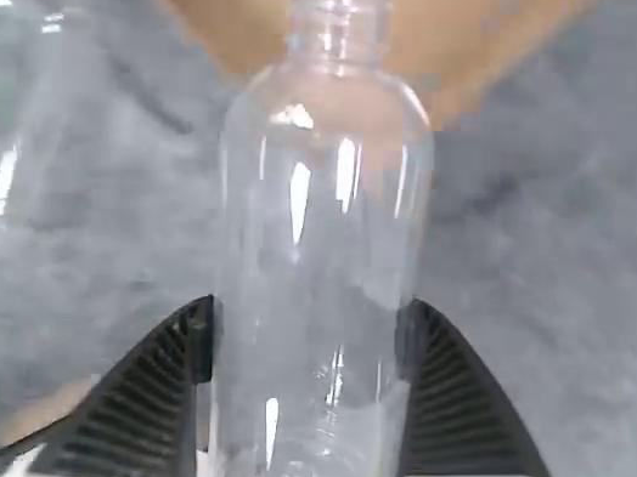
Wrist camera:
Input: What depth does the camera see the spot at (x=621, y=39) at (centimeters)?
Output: 22.5 cm.
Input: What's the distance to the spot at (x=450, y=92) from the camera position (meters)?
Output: 0.226 m.
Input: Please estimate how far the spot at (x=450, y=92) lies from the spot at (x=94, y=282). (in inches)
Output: 6.7 in.
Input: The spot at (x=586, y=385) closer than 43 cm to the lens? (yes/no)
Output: Yes.
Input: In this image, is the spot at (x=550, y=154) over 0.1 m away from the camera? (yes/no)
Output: Yes.
